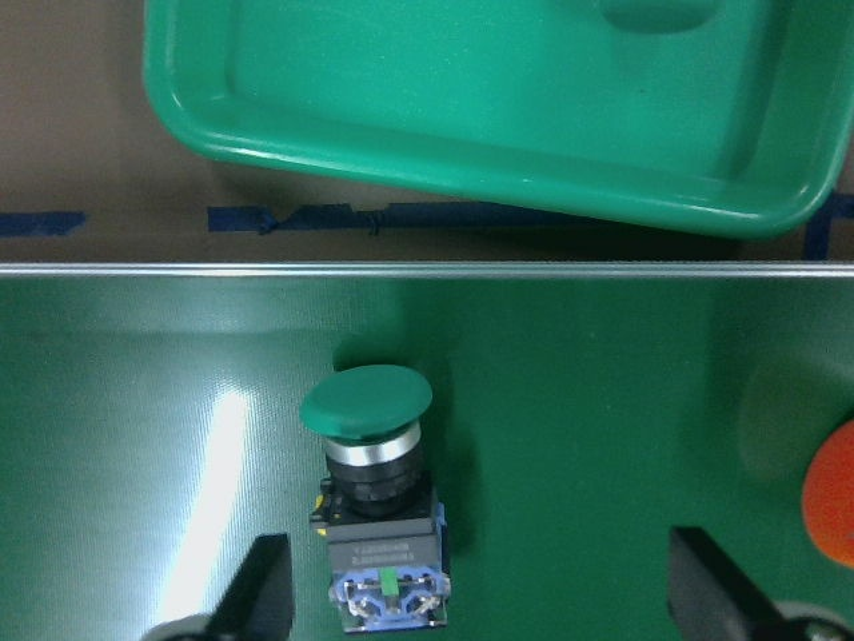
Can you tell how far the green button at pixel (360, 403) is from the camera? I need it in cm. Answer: 17.9 cm
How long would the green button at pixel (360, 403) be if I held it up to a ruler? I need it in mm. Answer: 39 mm
